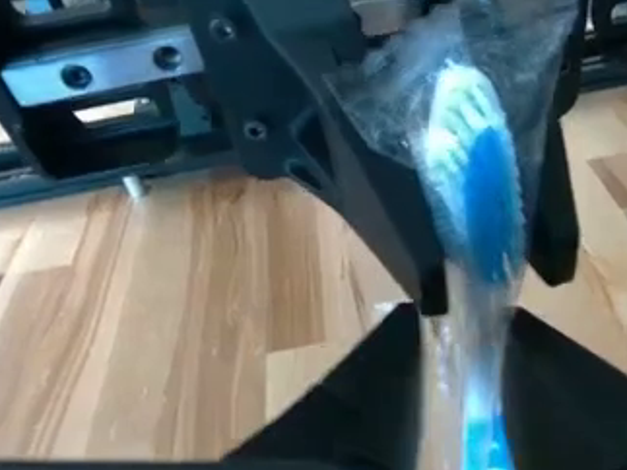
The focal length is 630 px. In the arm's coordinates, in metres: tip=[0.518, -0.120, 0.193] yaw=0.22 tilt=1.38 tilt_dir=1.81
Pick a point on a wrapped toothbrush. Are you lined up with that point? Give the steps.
Wrapped toothbrush: at (472, 171)
Going straight down, the gripper lands at: (460, 344)
Error right in the image ≈ 0.003 m
Error up in the image ≈ -0.004 m
Image right, in the arm's axes = (cos(yaw), sin(yaw)) = (cos(0.22), sin(0.22)) = (0.976, 0.218)
Image up, in the arm's axes = (-sin(yaw), cos(yaw)) = (-0.218, 0.976)
Move = error right * image right + error up * image up = 0.003 * (0.976, 0.218) + (-0.004) * (-0.218, 0.976) = (0.004, -0.003) m
Target = tip + move = (0.518, -0.120) + (0.004, -0.003) = (0.522, -0.123) m
Length of the move = sqrt(0.004^2 + (-0.003)^2) = 0.005 m
Lined up (within 0.02 m)? 0.005 < 0.02, so yes
